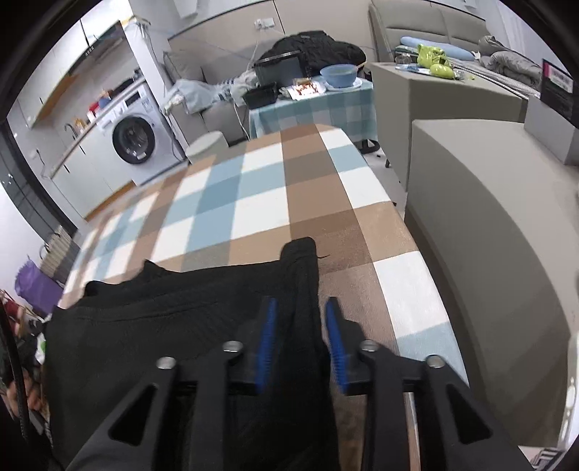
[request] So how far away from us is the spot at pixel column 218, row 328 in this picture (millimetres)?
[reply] 171 mm.
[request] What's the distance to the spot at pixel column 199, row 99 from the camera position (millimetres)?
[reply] 1245 mm.
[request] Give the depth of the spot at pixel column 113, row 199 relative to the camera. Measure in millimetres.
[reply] 1897 mm.
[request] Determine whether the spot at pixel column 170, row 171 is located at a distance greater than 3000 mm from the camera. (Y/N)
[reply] N.
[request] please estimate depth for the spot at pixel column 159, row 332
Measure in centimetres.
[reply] 18 cm.
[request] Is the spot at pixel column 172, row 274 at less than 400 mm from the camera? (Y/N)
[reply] Y.
